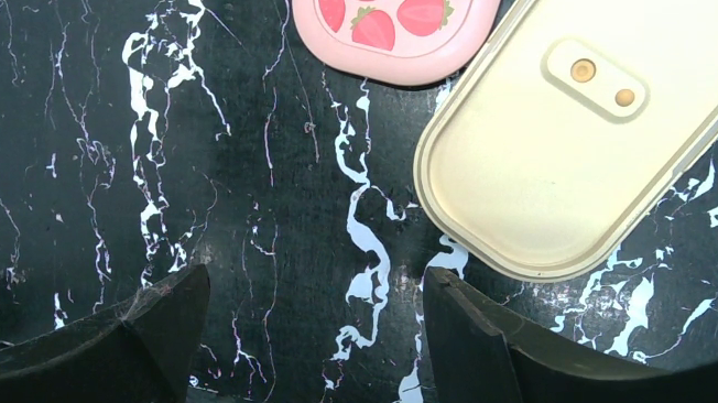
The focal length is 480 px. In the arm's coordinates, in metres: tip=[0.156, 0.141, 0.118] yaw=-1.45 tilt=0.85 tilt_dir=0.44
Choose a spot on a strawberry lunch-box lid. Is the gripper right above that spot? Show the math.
Strawberry lunch-box lid: at (395, 9)
Where the gripper would land: (388, 239)
Offset right in the image ≈ 0.006 m
Offset up in the image ≈ 0.113 m
Image right, in the arm's axes = (cos(yaw), sin(yaw)) = (cos(-1.45), sin(-1.45)) = (0.121, -0.993)
Image up, in the arm's axes = (-sin(yaw), cos(yaw)) = (0.993, 0.121)
Move = offset right * image right + offset up * image up = 0.006 * (0.121, -0.993) + 0.113 * (0.993, 0.121) = (0.113, 0.008) m
New position = tip + move = (0.156, 0.141) + (0.113, 0.008) = (0.269, 0.149) m
Distance to move = sqrt(0.113^2 + 0.008^2) = 0.113 m
Lined up (within 0.02 m)? 0.113 >= 0.02, so no
